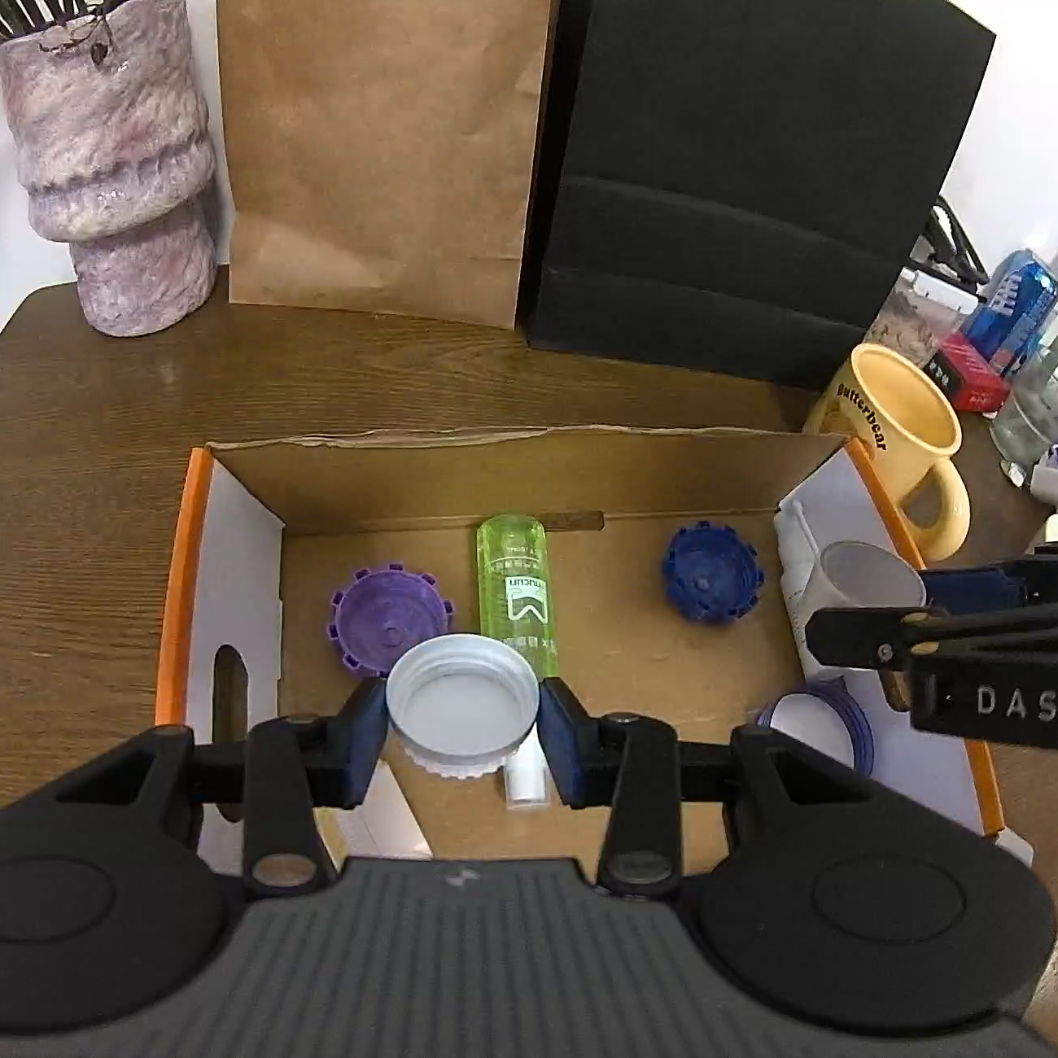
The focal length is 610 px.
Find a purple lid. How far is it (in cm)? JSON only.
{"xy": [393, 608], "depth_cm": 25.8}
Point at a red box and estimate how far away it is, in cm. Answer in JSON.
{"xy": [958, 369], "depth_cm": 40.4}
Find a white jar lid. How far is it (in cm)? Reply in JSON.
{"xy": [461, 696], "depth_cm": 15.4}
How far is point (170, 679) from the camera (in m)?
0.181
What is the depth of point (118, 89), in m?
0.221
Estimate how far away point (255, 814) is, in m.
0.070
